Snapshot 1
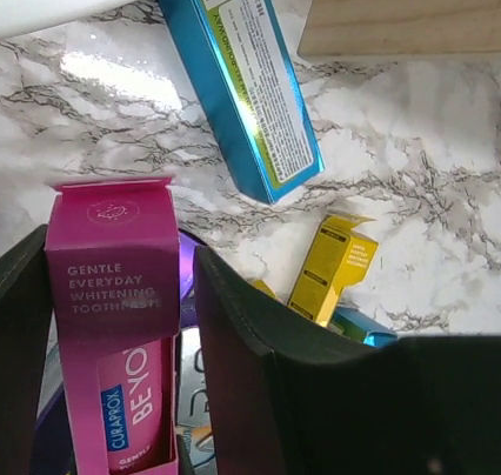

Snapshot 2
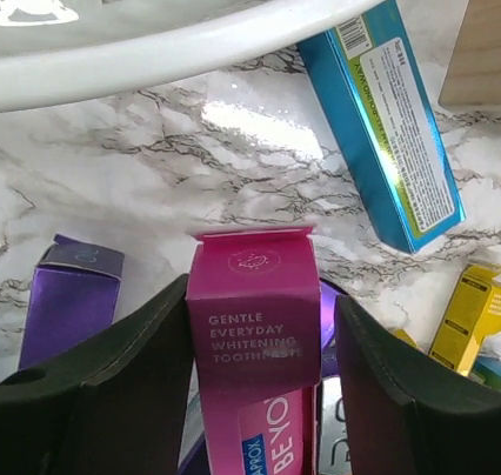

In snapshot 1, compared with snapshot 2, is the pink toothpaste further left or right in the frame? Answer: Left.
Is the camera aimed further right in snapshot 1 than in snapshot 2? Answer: Yes.
